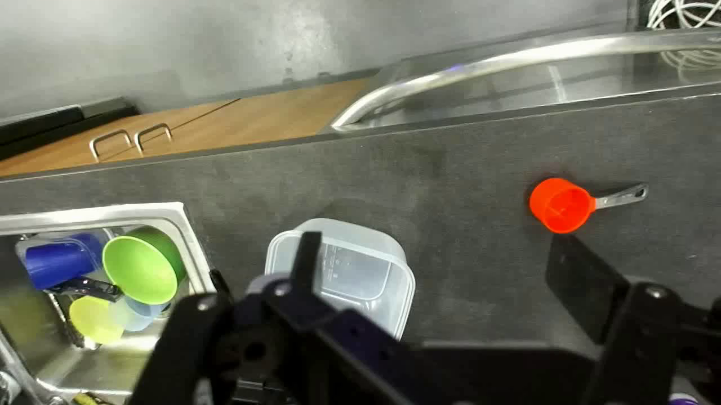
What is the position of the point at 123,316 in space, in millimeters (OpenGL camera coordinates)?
(-506, -243, -879)

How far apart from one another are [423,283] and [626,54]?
36.4 centimetres

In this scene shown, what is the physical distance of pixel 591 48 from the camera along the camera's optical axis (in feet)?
1.552

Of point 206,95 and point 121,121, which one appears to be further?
point 206,95

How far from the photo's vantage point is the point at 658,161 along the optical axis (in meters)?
0.434

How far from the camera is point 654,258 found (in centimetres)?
47.8

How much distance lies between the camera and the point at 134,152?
0.814 meters

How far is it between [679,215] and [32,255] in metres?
1.001

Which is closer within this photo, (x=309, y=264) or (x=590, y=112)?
(x=309, y=264)

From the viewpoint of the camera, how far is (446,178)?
48.6 centimetres

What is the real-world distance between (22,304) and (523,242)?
3.226ft

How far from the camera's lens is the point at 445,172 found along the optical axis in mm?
483

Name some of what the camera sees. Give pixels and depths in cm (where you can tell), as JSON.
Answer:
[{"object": "clear plastic container", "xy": [361, 270]}, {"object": "orange-red measuring cup", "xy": [562, 205], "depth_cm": 44.0}]

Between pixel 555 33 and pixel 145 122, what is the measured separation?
1.145 m

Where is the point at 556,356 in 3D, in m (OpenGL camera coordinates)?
(0.043, -0.035, -0.092)

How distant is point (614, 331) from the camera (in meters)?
0.091

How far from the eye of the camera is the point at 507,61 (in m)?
0.494

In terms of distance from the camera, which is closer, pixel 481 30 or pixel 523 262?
pixel 523 262
